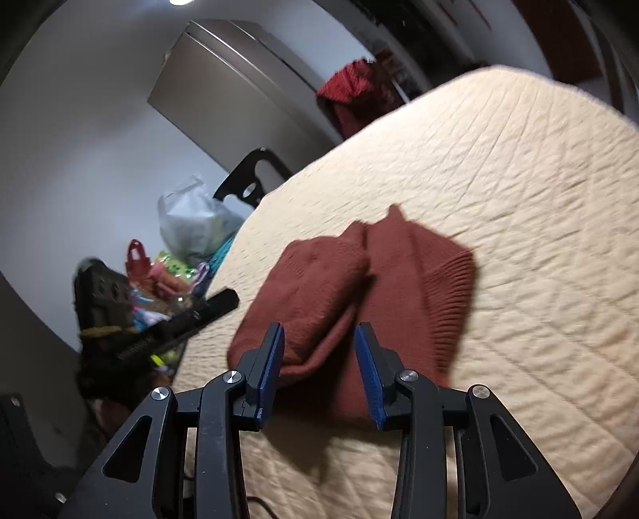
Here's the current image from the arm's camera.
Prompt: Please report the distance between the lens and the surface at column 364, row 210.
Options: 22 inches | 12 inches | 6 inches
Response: 12 inches

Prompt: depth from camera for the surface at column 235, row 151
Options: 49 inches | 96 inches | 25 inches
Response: 49 inches

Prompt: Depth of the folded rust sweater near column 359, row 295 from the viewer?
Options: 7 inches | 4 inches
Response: 7 inches

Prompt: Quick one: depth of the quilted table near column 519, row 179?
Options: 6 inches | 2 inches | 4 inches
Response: 6 inches

